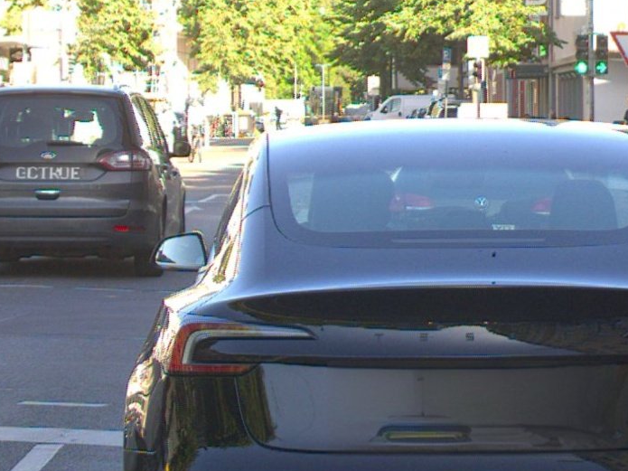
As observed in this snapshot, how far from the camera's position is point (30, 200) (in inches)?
1044

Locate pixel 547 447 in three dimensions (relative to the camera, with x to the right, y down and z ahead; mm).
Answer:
(567, 514, 7539)

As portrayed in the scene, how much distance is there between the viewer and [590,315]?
7.49 meters

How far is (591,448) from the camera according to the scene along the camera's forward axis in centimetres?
754

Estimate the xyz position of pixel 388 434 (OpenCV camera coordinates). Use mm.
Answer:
(181, 476, 7510)

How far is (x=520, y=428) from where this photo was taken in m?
7.45

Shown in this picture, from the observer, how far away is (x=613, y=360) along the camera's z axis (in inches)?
293

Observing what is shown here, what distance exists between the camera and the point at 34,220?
26.4 m

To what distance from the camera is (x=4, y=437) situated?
550 inches

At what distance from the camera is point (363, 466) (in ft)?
24.6

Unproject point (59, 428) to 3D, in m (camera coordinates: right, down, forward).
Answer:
(-1.17, 0.87, 14.29)

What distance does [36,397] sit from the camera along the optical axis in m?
15.8
